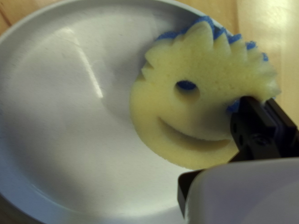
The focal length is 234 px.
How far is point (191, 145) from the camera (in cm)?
17.3
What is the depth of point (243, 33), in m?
0.192
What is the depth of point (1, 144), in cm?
20.2
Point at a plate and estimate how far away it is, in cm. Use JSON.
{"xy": [51, 117], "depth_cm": 20.3}
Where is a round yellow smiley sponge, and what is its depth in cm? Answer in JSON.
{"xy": [187, 121], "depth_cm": 16.2}
